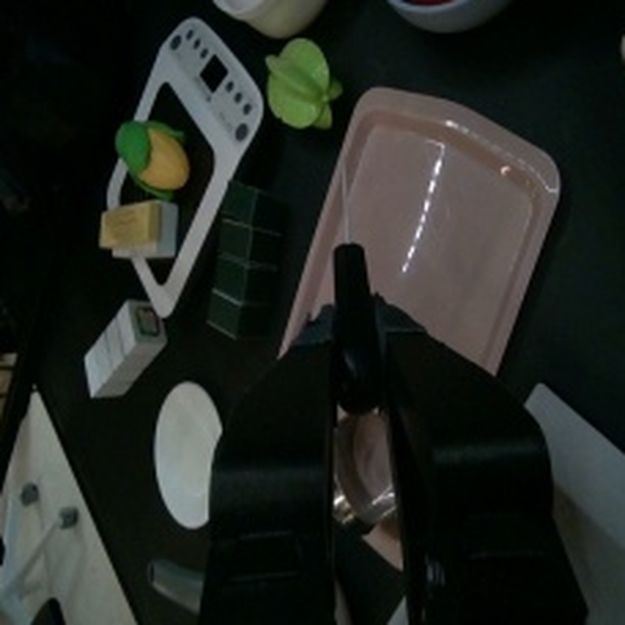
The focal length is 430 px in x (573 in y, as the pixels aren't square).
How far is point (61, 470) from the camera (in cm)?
69.3
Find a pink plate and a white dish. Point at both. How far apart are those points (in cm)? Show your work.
Pink plate: at (453, 206), depth ≈ 28.9 cm
White dish: at (187, 448), depth ≈ 42.1 cm
Difference in the image plane ≈ 27.7 cm
Depth difference = 42.1 − 28.9 = 13.2 cm
Total distance = √(difference in the image plane² + depth difference²) = √(27.7² + 13.2²) = 30.7 cm
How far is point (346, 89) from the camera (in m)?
0.346
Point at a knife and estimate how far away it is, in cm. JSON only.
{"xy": [346, 305], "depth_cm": 12.8}
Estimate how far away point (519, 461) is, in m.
0.072
